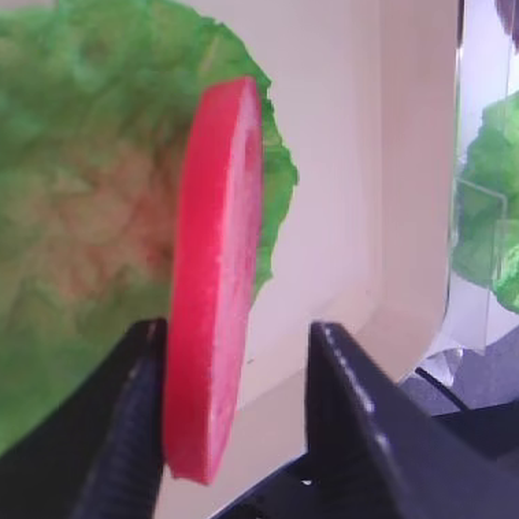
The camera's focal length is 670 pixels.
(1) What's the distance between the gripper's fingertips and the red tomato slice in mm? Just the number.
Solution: 34
